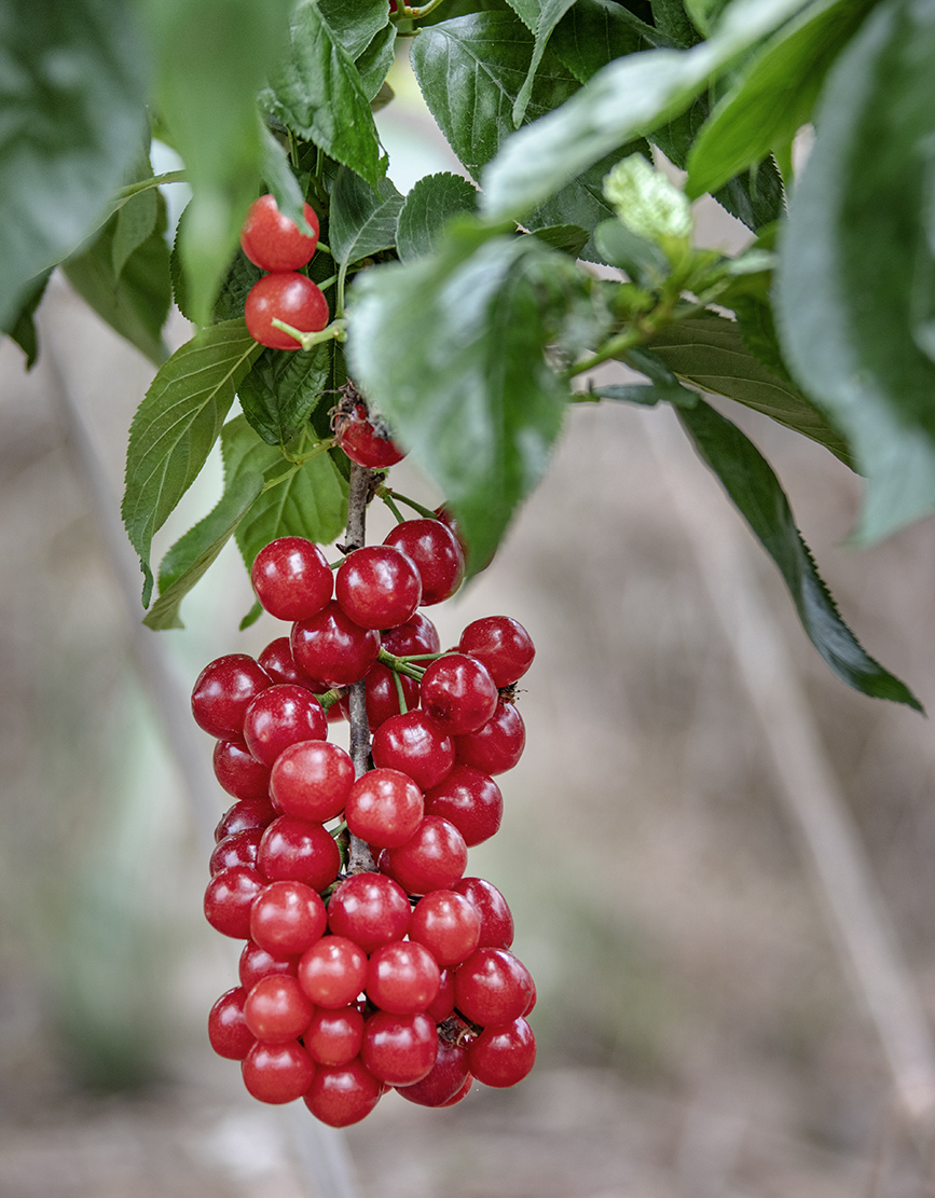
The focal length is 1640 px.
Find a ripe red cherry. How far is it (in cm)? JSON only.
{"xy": [377, 587], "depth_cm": 28.5}
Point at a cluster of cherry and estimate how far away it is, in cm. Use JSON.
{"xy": [388, 826], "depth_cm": 27.9}
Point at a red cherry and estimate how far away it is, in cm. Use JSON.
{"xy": [284, 308], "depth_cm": 28.3}
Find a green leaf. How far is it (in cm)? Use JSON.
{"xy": [470, 369], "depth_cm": 22.9}
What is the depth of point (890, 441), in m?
0.22
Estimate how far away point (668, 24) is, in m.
0.30
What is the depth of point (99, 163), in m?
0.22
